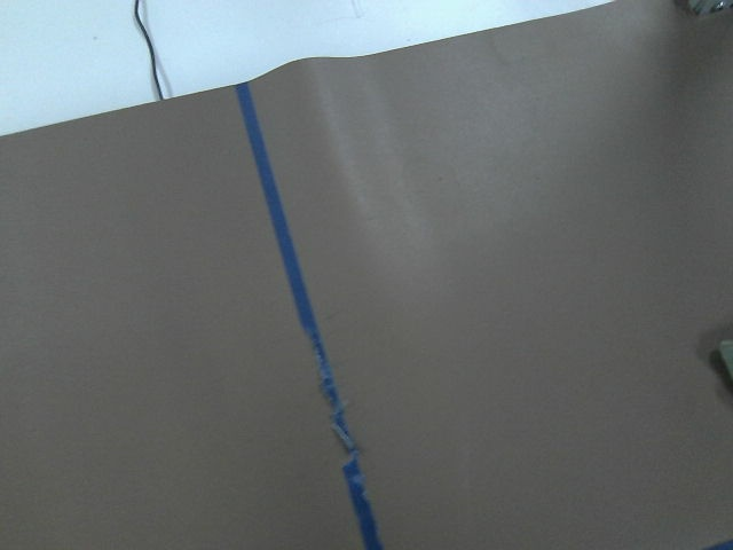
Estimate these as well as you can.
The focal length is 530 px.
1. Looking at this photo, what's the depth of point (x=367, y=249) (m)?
0.386 m, roughly.
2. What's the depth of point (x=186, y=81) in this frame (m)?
0.537 m or so.
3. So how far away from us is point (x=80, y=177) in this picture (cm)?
Estimated at 40.3 cm.
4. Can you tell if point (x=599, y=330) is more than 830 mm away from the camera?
no
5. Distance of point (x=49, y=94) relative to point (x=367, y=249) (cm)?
I'd say 38.4 cm.
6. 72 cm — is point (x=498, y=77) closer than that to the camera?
yes
